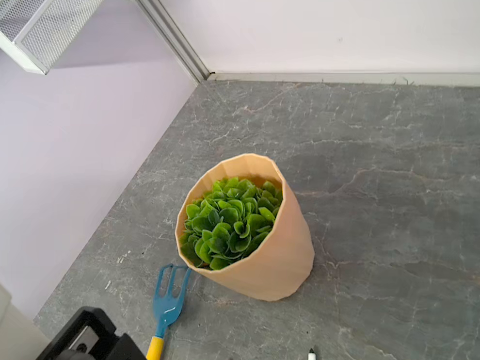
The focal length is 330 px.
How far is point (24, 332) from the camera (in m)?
0.145
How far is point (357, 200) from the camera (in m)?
0.396
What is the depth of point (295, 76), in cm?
59.1
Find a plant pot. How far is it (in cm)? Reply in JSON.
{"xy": [266, 277], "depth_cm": 33.0}
